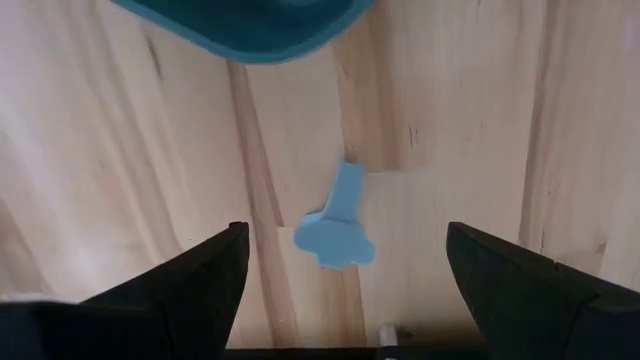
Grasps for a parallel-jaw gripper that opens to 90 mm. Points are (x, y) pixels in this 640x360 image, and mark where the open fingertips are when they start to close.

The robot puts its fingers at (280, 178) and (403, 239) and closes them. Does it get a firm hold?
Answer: Yes

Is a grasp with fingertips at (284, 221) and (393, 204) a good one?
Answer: Yes

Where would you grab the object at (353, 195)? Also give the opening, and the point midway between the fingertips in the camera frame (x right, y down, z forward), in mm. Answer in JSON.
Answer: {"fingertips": [[285, 196], [397, 214]], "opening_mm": 60, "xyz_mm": [9, 12, 171]}

